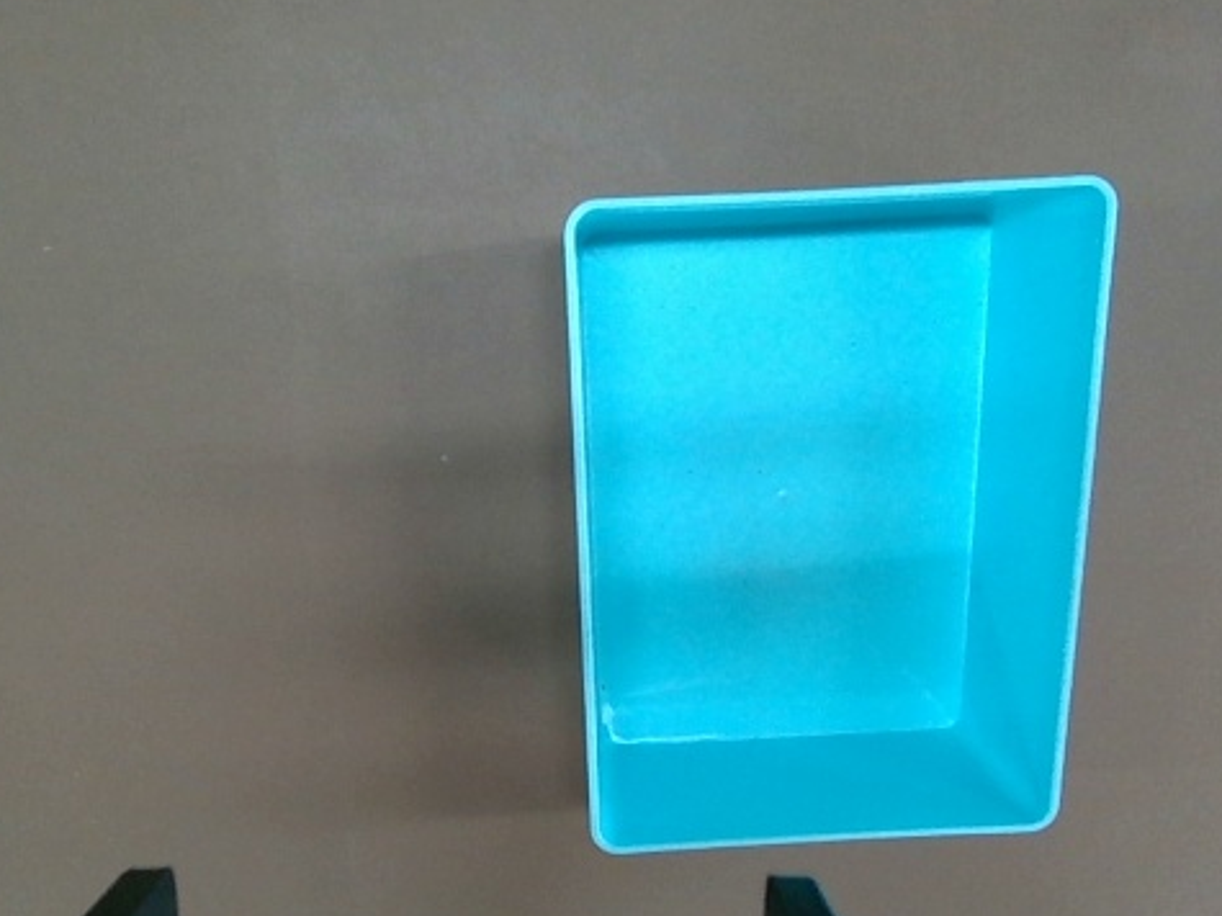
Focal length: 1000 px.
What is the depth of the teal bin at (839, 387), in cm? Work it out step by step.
True span: about 25.6 cm
Edges: (580, 526), (1086, 503)
Span in the image = sqrt((1086 - 580)^2 + (526 - 503)^2) = 507 px
Depth = focal length * true span / span in the image = 1000 * 25.6 / 507 = 50.5 cm
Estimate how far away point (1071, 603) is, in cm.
47.6
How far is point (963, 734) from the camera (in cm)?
58.9
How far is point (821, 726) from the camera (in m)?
0.60
